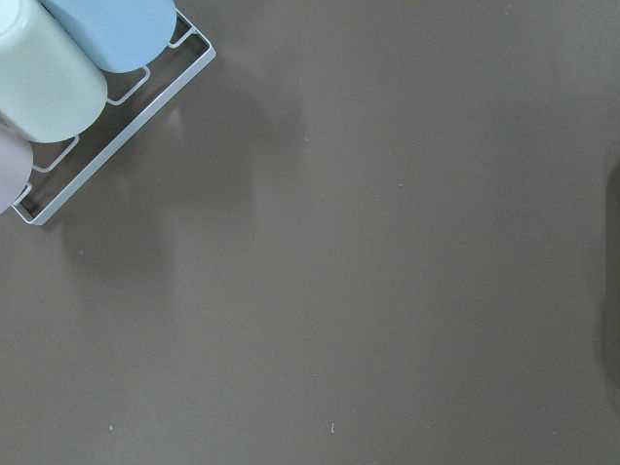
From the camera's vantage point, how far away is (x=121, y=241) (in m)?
0.401

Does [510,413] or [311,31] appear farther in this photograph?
[311,31]

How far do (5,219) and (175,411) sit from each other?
23.5 cm

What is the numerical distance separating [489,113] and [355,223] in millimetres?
147

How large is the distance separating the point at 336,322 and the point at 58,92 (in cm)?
26.2

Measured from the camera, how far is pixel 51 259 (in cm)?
40.6

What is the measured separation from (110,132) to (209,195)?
0.363 ft

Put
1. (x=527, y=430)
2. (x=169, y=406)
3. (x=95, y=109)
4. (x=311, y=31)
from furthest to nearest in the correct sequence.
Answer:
(x=311, y=31), (x=169, y=406), (x=527, y=430), (x=95, y=109)

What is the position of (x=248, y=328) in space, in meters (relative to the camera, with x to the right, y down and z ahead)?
(-0.052, 0.081, 0.382)

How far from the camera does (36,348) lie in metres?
0.397

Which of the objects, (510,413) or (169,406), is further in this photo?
(169,406)

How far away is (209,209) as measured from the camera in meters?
0.397

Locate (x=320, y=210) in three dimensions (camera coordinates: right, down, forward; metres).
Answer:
(0.009, -0.019, 0.388)

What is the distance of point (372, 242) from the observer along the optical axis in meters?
0.381

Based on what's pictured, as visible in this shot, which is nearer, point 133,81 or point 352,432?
point 352,432

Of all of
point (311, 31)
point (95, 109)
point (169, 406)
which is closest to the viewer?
point (95, 109)

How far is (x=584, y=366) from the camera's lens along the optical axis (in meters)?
0.354

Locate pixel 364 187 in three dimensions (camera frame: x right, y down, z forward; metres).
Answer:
(0.046, -0.038, 0.387)

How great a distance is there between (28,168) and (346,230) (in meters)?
0.244

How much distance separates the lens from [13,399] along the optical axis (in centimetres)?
39.4

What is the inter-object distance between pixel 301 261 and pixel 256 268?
39 mm

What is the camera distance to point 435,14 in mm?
399

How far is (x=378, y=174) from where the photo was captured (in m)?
0.387
